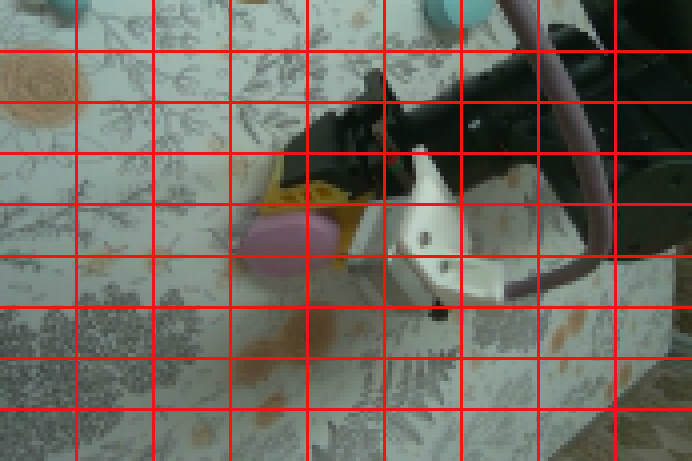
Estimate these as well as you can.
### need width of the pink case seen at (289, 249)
Maybe 0.057 meters.

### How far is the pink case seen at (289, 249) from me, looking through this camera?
Somewhere near 0.294 meters.

